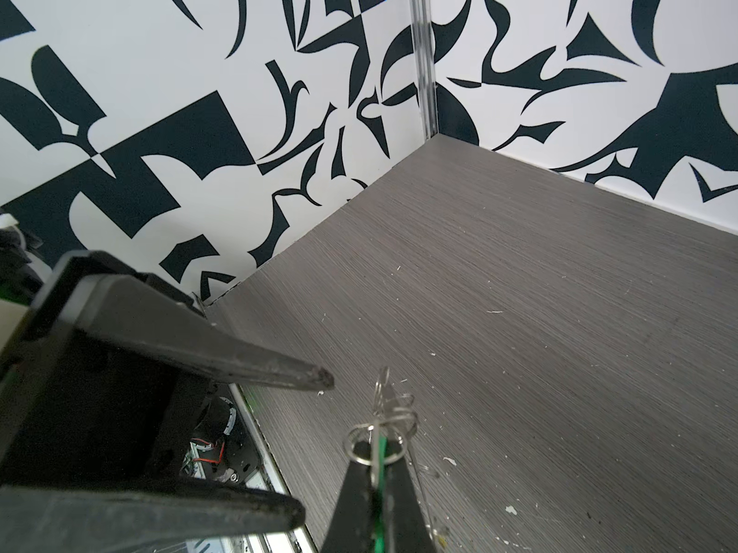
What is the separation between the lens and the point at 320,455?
417 millimetres

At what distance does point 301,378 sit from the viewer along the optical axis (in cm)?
10.4

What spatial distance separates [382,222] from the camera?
676 millimetres

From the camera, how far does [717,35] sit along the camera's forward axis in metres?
0.396

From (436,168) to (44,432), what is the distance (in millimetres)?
761

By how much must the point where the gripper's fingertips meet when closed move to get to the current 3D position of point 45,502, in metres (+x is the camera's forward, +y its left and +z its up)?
(-0.013, 0.085, -0.003)

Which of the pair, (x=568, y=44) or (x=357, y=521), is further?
(x=568, y=44)

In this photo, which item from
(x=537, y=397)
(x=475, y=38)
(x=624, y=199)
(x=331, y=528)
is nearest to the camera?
(x=331, y=528)

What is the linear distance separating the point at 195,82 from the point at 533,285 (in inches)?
25.18

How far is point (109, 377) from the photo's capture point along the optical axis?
110 millimetres

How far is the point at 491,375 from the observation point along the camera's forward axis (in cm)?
42.3

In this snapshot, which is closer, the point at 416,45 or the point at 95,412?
the point at 95,412

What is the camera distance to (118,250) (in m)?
0.568

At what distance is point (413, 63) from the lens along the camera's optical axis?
767 mm

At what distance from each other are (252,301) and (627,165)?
29.31 inches

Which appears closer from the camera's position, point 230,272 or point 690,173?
point 690,173

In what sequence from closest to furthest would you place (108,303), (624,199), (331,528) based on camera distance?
(331,528)
(108,303)
(624,199)

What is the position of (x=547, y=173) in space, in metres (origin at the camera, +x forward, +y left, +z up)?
(0.643, -0.376, 0.203)

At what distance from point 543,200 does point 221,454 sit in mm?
686

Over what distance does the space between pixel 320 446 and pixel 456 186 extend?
553 millimetres

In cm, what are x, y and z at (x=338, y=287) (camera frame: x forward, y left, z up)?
(59.2, 5.8, -2.1)

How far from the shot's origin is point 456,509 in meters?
0.345

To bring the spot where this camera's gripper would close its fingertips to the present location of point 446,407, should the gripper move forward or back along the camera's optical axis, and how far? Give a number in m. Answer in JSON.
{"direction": "forward", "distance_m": 0.319}

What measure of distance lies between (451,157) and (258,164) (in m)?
0.450

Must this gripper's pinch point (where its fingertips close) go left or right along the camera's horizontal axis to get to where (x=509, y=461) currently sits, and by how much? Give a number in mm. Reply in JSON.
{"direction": "right", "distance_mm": 165}

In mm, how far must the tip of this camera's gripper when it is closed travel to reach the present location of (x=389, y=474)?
19

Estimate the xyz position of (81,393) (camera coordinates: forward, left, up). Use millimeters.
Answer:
(102, 92, -35)
